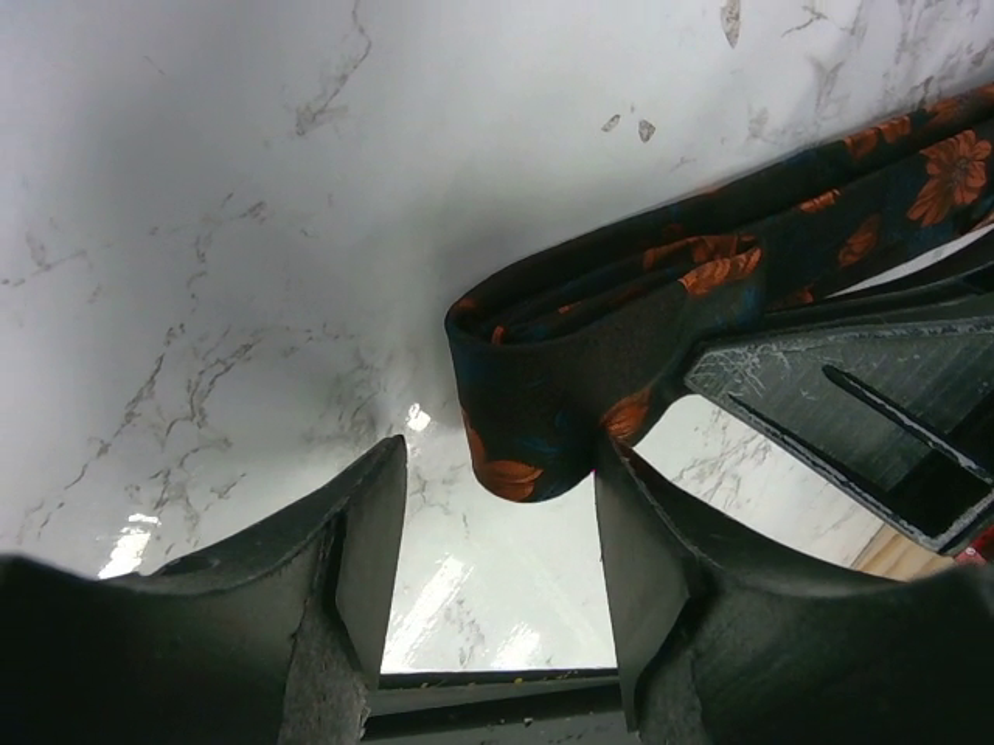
In camera coordinates, the fabric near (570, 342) has a depth of 13 cm.
